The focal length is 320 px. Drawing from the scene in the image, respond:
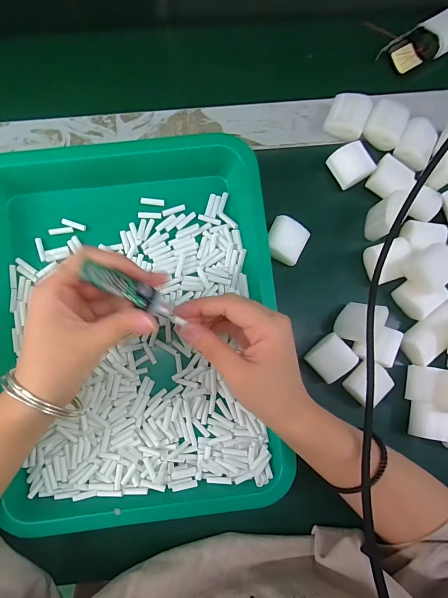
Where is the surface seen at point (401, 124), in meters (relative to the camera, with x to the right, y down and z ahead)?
(0.165, -0.160, 0.352)

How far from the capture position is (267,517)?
295 millimetres

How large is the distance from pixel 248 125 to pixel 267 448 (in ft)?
1.036

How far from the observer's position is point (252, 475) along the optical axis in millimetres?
264

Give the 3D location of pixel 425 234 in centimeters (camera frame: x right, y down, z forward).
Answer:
(18.3, -5.5, 32.9)

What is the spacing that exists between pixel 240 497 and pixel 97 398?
0.503ft

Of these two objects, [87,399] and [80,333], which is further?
[87,399]

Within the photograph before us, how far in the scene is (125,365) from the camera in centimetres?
27.9

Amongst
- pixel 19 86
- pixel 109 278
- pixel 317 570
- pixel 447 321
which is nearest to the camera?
pixel 109 278

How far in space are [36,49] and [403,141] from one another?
1.433 ft

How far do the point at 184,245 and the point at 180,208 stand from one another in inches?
1.44

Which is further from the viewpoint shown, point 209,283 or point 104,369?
point 209,283

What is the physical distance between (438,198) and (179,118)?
10.27 inches

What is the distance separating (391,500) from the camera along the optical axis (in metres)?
0.245

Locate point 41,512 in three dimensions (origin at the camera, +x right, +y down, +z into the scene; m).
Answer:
(-0.158, 0.185, 0.235)

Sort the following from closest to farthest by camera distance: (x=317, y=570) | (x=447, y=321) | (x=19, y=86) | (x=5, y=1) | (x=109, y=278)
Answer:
(x=109, y=278) → (x=317, y=570) → (x=447, y=321) → (x=19, y=86) → (x=5, y=1)

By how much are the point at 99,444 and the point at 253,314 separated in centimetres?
18.0

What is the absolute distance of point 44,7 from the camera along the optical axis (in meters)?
0.875

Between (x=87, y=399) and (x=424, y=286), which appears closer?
(x=87, y=399)

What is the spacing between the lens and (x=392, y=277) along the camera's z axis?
0.328 m

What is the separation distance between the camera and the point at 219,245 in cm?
31.4

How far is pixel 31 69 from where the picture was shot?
41.9 cm

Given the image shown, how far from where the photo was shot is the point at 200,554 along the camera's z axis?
0.797 ft
